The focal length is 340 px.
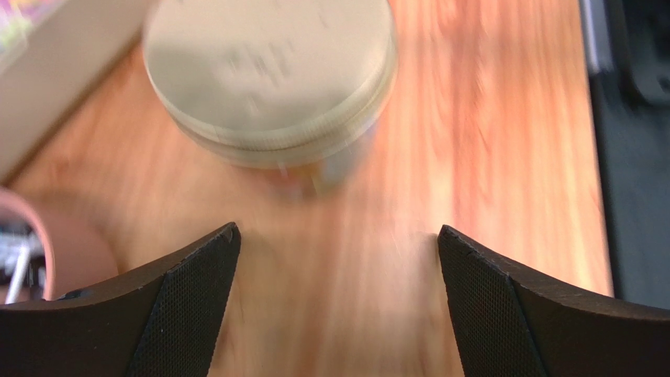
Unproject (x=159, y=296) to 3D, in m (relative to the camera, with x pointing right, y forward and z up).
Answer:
(-0.045, 0.083, -0.026)

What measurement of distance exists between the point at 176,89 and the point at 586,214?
17.8cm

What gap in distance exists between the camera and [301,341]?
14.1 centimetres

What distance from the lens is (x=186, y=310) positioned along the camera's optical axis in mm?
98

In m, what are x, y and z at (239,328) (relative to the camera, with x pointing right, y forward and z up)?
(-0.042, 0.143, -0.058)

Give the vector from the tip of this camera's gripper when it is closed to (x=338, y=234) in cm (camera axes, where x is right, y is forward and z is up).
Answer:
(0.0, 0.6, -0.1)

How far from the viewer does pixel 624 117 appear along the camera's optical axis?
0.171 meters

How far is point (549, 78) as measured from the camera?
0.182 m

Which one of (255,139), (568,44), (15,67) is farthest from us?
(568,44)

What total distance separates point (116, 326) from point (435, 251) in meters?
0.122

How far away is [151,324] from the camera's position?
0.263 ft

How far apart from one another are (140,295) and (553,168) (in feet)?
0.582

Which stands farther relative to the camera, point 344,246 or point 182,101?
point 344,246

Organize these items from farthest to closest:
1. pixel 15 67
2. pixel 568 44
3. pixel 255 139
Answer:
1. pixel 568 44
2. pixel 15 67
3. pixel 255 139

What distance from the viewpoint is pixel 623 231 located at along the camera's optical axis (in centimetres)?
15.3

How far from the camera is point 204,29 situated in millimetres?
105

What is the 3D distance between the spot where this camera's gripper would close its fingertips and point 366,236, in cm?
1.4

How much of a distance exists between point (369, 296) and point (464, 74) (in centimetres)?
12.7

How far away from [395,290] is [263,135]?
91mm

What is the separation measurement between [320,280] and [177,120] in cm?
8.7

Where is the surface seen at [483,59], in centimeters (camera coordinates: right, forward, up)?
(7.9, 18.6, 7.2)

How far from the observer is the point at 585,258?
151mm

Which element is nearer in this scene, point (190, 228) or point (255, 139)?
point (255, 139)

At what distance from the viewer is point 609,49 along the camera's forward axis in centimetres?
18.4

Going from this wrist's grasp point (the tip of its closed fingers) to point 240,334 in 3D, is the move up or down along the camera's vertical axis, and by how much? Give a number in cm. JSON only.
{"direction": "down", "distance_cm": 4.1}

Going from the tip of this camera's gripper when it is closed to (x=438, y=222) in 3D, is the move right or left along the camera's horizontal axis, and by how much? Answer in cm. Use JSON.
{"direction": "right", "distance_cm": 4.6}

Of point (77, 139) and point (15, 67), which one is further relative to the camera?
point (77, 139)
